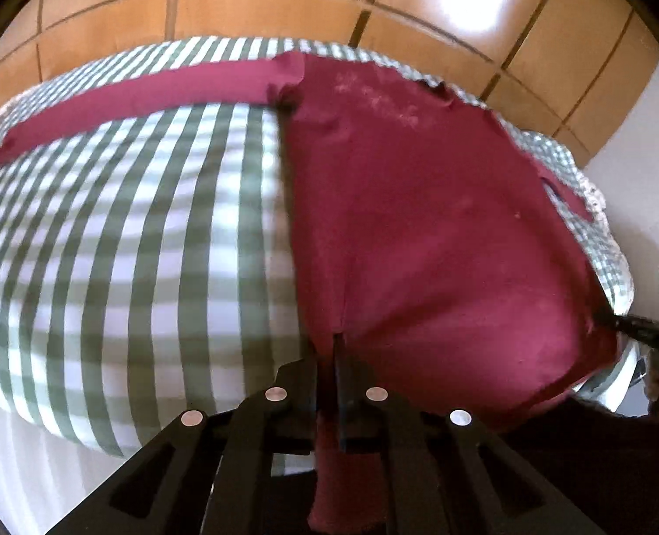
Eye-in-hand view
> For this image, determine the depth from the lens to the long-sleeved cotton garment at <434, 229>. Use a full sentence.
The distance from the camera to the long-sleeved cotton garment at <434, 229> is 16.8 cm.
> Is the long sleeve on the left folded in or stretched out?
The sleeve on the left is stretched out.
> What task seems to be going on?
Folding or arranging a garment
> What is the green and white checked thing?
It is a checked cloth covering the surface beneath the garment.
